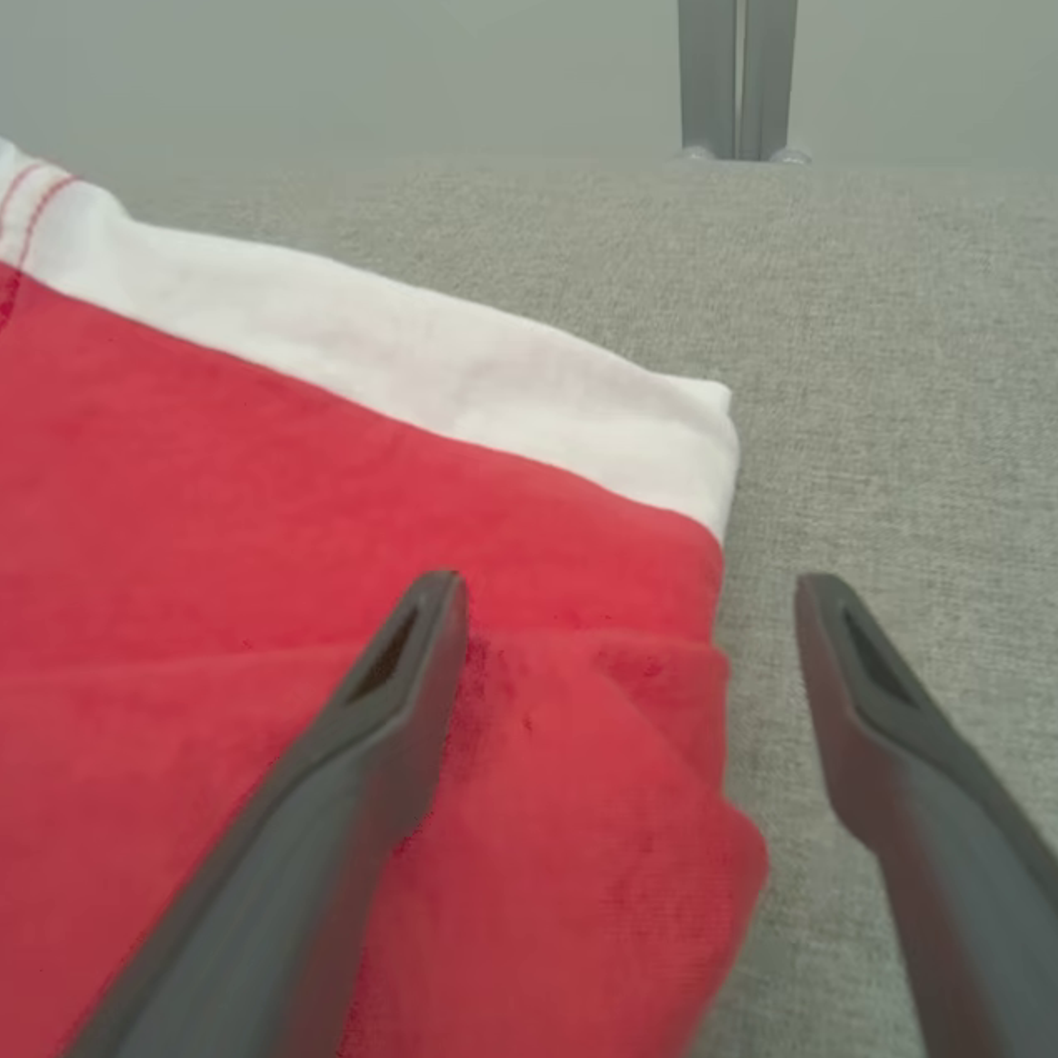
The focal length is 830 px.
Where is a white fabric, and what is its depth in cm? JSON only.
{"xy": [454, 366], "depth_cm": 13.9}
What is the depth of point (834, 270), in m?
0.234
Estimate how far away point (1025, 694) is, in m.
0.139
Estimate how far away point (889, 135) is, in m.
0.540
